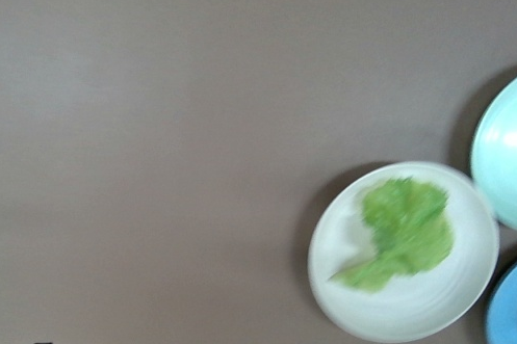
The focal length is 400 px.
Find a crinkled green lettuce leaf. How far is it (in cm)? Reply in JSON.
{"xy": [402, 210], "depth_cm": 48.7}
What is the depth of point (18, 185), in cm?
49.6
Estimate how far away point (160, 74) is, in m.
0.466
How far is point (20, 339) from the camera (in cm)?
54.2
